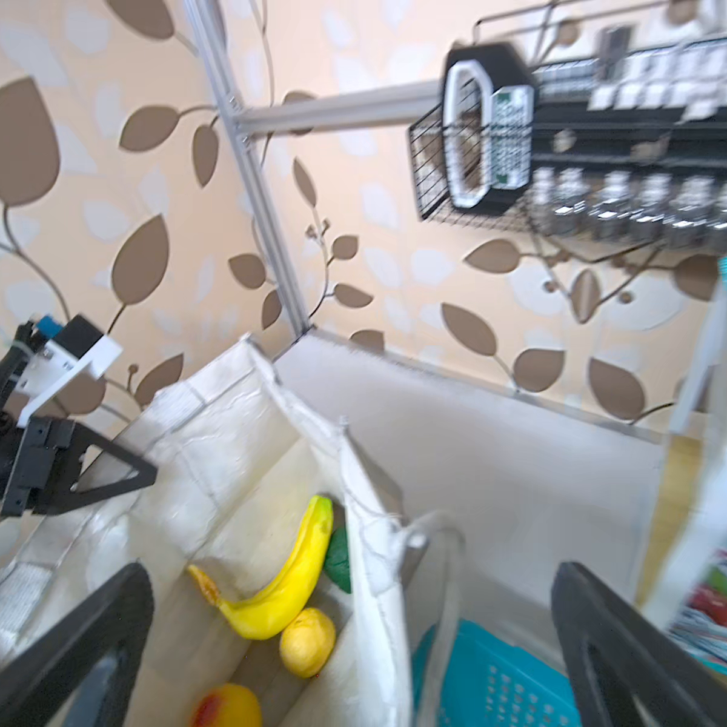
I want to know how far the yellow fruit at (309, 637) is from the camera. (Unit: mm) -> Around 403 millimetres
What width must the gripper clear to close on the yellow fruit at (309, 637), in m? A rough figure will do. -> Around 0.05 metres
